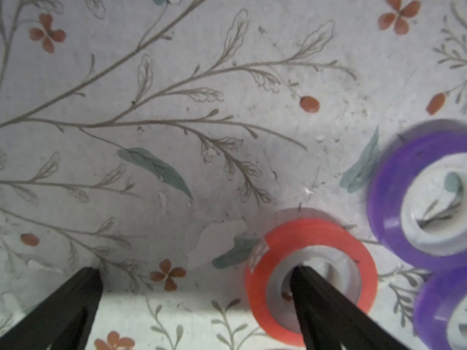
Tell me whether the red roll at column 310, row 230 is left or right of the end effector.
Right
